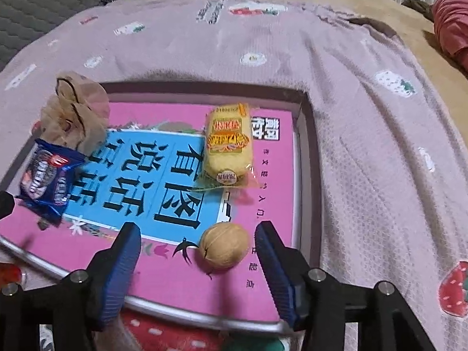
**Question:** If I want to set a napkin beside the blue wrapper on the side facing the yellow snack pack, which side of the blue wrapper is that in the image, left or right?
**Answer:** right

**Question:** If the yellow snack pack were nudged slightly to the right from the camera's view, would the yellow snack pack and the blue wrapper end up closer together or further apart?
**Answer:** further apart

